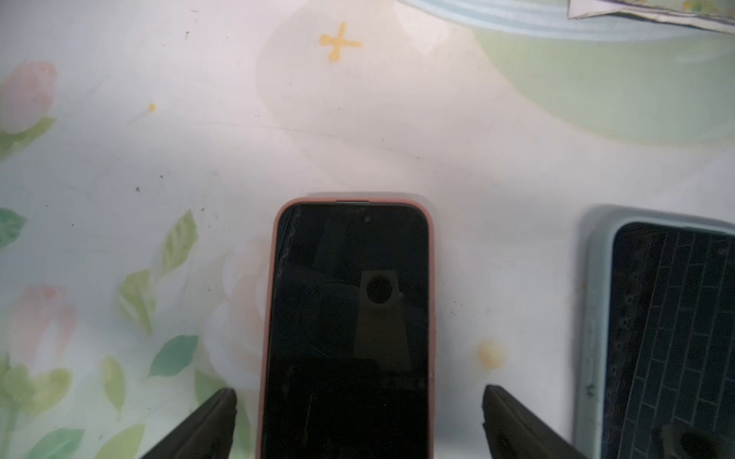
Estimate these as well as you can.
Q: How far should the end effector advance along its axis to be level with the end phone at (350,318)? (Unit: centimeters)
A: 2.8 cm
